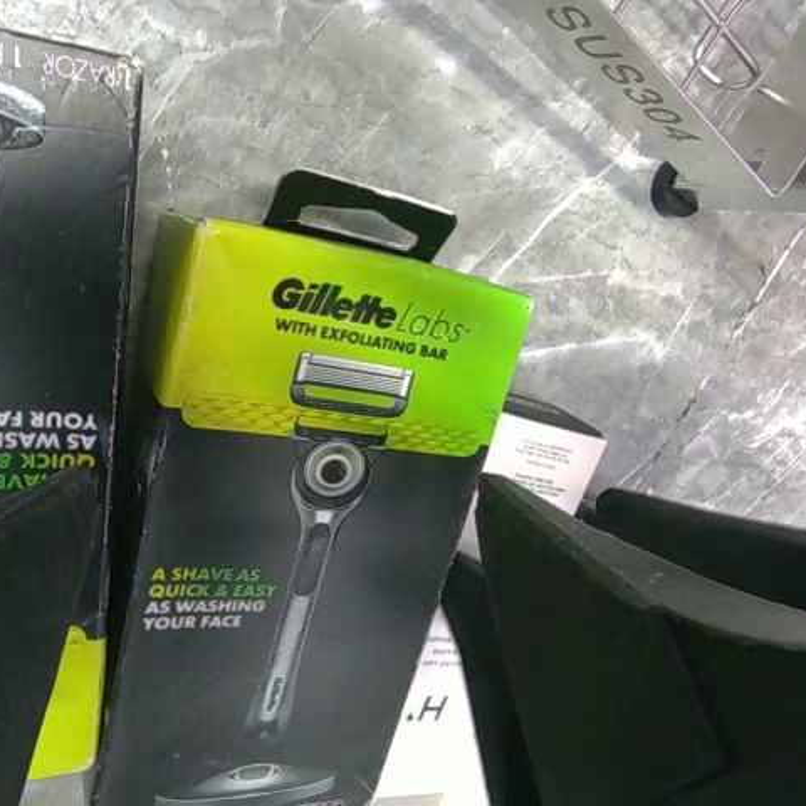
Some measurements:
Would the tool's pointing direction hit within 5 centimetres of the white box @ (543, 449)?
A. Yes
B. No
B
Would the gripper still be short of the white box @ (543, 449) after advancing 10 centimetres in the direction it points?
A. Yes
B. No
B
